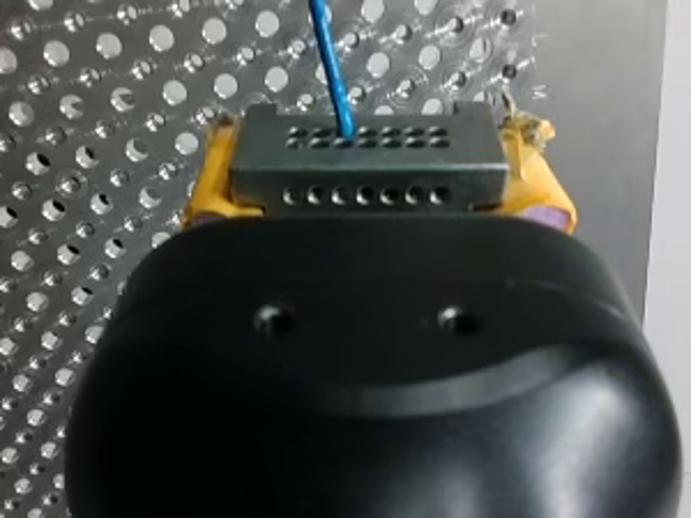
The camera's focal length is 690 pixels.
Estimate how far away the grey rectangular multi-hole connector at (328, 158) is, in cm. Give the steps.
True span ≈ 4.8 cm
Opposite edges: (233, 160), (505, 157)
Span in the image = sqrt((505 - 233)^2 + (160 - 157)^2) = 272 px
Distance from the camera = focal length * true span / span in the image = 690 * 4.8 / 272 = 12.2 cm
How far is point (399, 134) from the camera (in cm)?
12.9
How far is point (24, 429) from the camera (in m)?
0.337
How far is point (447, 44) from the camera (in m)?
0.269
